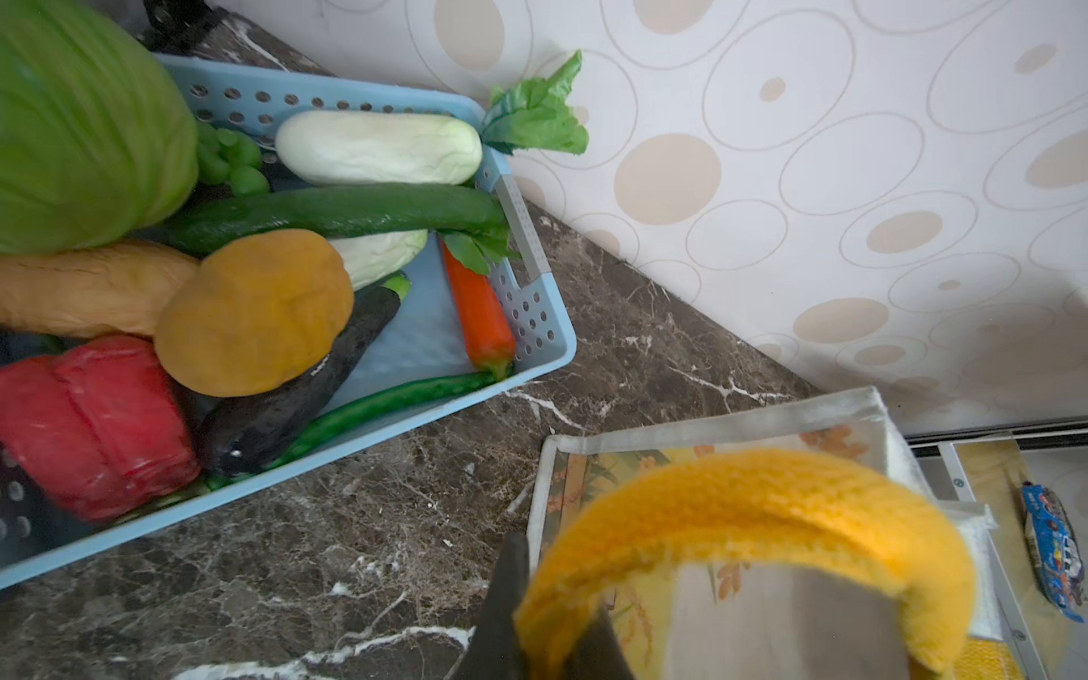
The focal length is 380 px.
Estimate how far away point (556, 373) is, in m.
0.37
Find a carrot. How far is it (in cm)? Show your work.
Pixel: (489, 338)
Endpoints: (458, 315), (500, 304)
Span in pixels = sqrt((500 - 458)**2 + (315 - 304)**2) = 43 px
Real span ~ 3.4 cm
Distance from the camera = focal length * real span / span in pixels = 380 * 3.4 / 43 = 30.0 cm
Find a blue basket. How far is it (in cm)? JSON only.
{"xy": [247, 97], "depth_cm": 22.5}
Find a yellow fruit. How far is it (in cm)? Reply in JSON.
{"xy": [255, 319], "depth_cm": 16.9}
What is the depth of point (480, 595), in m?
0.27
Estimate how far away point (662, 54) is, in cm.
30.0
